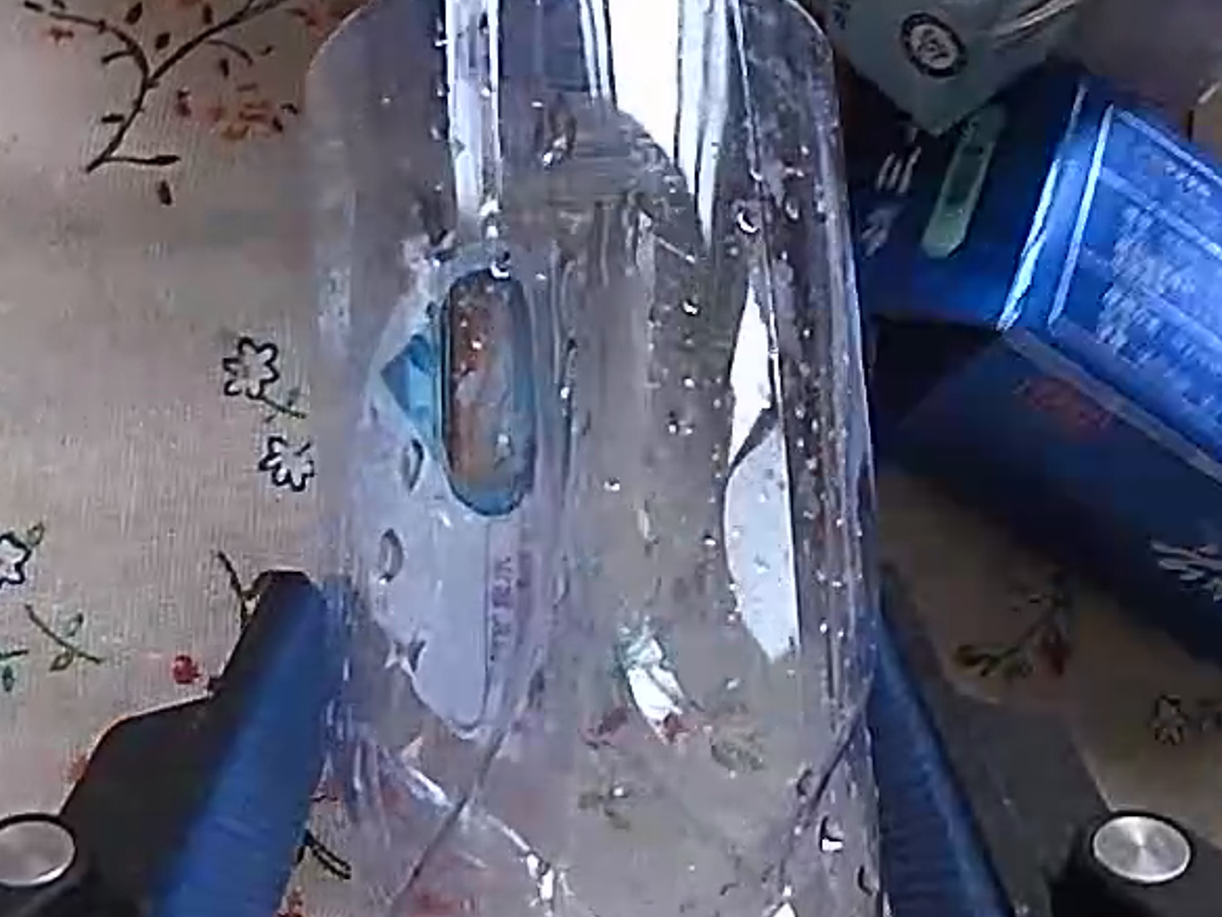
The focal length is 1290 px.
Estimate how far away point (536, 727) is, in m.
0.096
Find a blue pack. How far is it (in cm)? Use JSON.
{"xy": [1128, 352], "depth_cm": 17.4}
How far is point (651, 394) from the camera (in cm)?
10.3
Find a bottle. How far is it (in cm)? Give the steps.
Pixel: (593, 382)
Opposite edges: (342, 711), (861, 708)
Apparent span = √((861 − 342)² + (711 − 708)²) = 519 px
Physical span ≈ 4.3 cm
Distance from the camera = focal length × physical span / apparent span = 1290 × 4.3 / 519 = 10.7 cm
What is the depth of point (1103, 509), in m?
0.191
